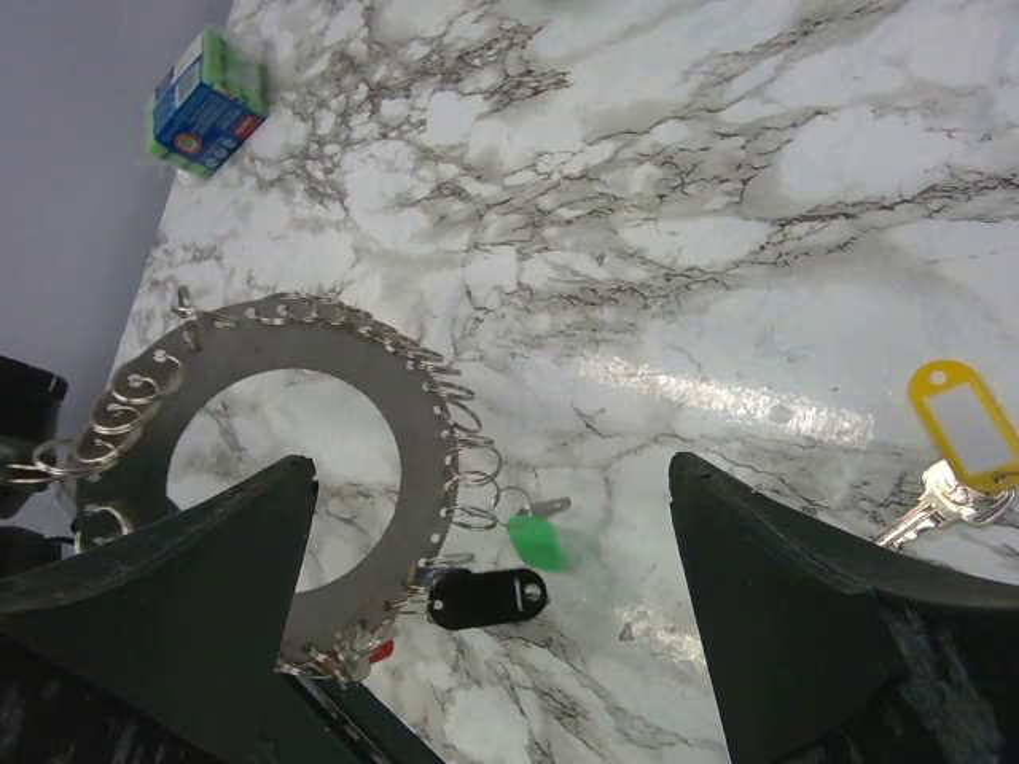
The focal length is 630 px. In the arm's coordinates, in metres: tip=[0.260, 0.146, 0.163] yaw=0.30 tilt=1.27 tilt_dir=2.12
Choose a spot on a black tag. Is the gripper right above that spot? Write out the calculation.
Black tag: pixel (465, 600)
Going straight down, the gripper lands at: (717, 517)
Error right in the picture ~ -0.081 m
Error up in the picture ~ -0.032 m
Picture right, in the arm's axes = (cos(yaw), sin(yaw)) = (cos(0.30), sin(0.30)) = (0.955, 0.296)
Picture up, in the arm's axes = (-sin(yaw), cos(yaw)) = (-0.296, 0.955)
Move = error right * picture right + error up * picture up = -0.081 * (0.955, 0.296) + (-0.032) * (-0.296, 0.955) = (-0.068, -0.055) m
Goal = tip + move = (0.260, 0.146) + (-0.068, -0.055) = (0.192, 0.091) m
Distance to move = sqrt((-0.068)**2 + (-0.055)**2) = 0.087 m
Lined up (within 0.02 m)? 0.087 >= 0.02, so no
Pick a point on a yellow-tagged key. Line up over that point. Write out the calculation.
Yellow-tagged key: pixel (972, 430)
Going straight down, the gripper lands at: (717, 517)
Error right in the picture ~ 0.094 m
Error up in the picture ~ 0.022 m
Picture right, in the arm's axes = (cos(yaw), sin(yaw)) = (cos(0.30), sin(0.30)) = (0.955, 0.296)
Picture up, in the arm's axes = (-sin(yaw), cos(yaw)) = (-0.296, 0.955)
Move = error right * picture right + error up * picture up = 0.094 * (0.955, 0.296) + 0.022 * (-0.296, 0.955) = (0.083, 0.049) m
Goal = tip + move = (0.260, 0.146) + (0.083, 0.049) = (0.343, 0.195) m
Distance to move = sqrt(0.083**2 + 0.049**2) = 0.096 m
Already lined up (within 0.02 m)? 0.096 >= 0.02, so no
